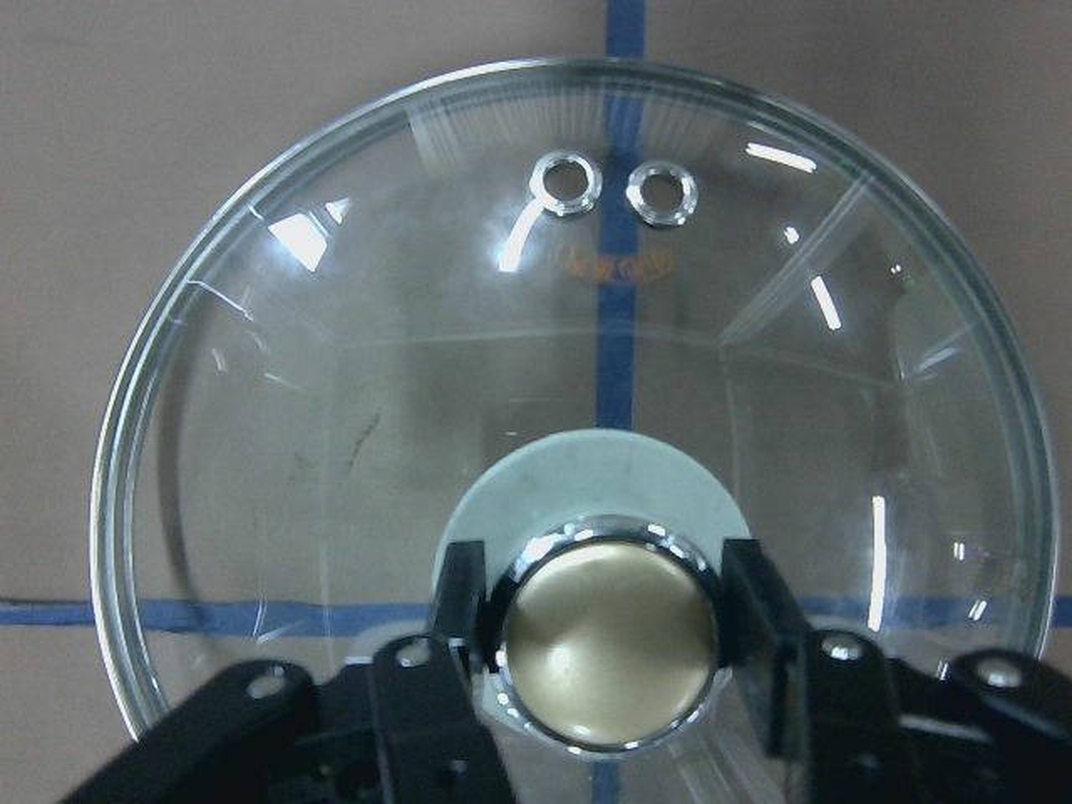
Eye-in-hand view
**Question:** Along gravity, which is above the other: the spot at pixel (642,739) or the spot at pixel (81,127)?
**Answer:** The spot at pixel (642,739).

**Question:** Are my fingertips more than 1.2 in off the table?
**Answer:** Yes.

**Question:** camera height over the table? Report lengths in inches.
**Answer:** Approx. 8 in.

